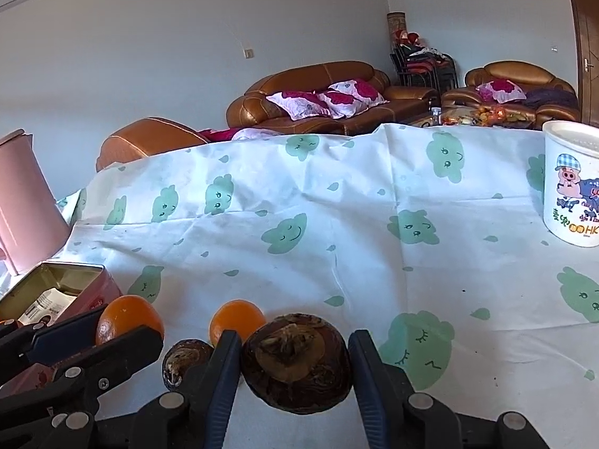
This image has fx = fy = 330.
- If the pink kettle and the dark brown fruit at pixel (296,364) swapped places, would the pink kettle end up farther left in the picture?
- No.
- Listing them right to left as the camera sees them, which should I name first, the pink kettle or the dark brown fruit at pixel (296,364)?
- The dark brown fruit.
